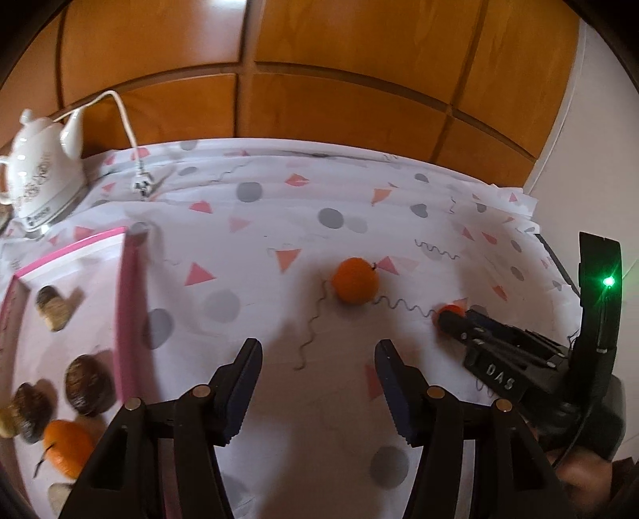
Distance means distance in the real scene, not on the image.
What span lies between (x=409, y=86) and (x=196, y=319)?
463 millimetres

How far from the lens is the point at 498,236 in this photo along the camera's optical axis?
1.138ft

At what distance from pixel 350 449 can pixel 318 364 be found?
0.064m

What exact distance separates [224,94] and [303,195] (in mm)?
229

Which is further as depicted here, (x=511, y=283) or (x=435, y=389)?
(x=511, y=283)

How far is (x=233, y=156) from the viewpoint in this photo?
32.9cm

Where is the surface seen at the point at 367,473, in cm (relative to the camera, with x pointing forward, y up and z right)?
(11.4, -12.1, 3.1)

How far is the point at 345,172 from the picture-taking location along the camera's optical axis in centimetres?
34.6

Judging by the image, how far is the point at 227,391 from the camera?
76 millimetres

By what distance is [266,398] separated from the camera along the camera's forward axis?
139 millimetres

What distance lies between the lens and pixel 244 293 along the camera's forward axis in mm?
191

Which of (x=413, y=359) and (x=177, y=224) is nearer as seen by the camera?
(x=413, y=359)

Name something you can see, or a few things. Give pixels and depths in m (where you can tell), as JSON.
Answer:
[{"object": "orange", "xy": [355, 280], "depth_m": 0.187}, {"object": "white kettle", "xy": [38, 175]}, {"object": "tomato", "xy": [451, 308]}, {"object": "pink-rimmed tray", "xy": [127, 303], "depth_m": 0.139}]

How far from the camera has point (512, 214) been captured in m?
0.366

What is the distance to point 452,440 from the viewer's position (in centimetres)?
5.0

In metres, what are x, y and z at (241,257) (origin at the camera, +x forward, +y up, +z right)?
(0.215, 0.019, -0.069)

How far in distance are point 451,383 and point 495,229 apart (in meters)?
0.333

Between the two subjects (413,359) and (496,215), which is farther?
(496,215)
